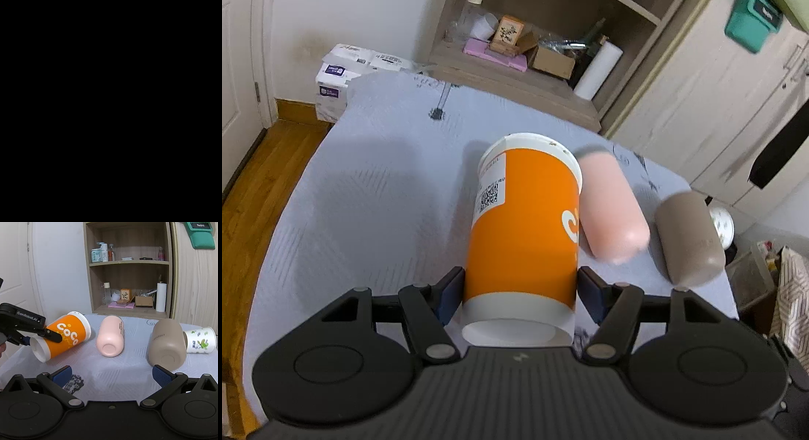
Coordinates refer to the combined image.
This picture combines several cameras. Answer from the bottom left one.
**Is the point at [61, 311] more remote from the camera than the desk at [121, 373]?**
yep

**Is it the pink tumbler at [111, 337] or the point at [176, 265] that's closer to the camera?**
pink tumbler at [111, 337]

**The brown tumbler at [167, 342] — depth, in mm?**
193

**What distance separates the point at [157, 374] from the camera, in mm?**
113

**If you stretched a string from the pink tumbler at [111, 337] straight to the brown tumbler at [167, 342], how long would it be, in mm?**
108

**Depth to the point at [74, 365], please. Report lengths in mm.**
254

